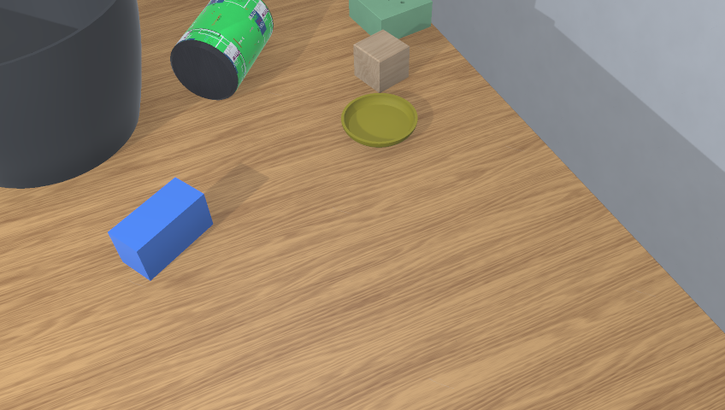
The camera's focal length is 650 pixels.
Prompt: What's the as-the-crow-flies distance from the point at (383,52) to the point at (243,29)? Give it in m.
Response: 0.147 metres

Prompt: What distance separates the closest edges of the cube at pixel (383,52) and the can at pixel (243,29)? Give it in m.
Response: 0.100 metres

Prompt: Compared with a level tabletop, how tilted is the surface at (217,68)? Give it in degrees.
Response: 90°

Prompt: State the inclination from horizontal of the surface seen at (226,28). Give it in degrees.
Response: 28°

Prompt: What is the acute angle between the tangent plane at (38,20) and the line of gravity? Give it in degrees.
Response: 15°

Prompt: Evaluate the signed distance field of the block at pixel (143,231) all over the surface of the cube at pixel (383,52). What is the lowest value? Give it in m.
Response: 0.232 metres

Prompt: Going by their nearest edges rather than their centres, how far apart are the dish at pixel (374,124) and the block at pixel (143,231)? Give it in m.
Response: 0.157 metres

